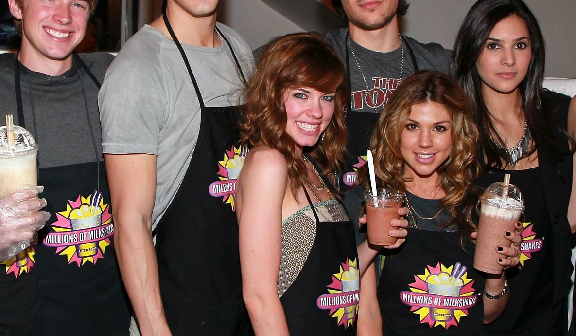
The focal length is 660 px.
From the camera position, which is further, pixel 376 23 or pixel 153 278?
pixel 376 23

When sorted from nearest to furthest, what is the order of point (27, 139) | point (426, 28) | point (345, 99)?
1. point (27, 139)
2. point (345, 99)
3. point (426, 28)

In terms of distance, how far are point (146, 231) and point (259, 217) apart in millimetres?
334

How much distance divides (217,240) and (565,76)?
12.9ft

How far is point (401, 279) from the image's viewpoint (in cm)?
196

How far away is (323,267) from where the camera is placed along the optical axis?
5.64ft

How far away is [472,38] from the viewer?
7.26ft

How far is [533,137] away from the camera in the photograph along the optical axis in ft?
7.25

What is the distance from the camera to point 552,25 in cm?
479

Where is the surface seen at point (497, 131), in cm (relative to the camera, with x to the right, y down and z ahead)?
(70, -12, 221)

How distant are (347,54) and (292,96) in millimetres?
598

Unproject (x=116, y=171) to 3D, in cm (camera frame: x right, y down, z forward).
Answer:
(-45, 1, 175)

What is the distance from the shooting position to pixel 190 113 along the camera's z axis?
1.85 metres

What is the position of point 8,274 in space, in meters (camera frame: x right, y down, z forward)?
(-0.70, 0.27, 1.66)

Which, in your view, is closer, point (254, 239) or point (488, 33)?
point (254, 239)

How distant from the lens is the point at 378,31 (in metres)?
2.31

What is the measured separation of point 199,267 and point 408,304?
0.62 m

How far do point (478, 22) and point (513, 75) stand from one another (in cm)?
21

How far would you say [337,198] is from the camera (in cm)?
186

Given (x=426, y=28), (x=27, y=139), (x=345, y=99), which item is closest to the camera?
(x=27, y=139)

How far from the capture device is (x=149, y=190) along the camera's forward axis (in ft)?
5.76

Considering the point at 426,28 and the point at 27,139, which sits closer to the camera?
the point at 27,139

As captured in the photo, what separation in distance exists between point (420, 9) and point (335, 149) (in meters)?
2.90
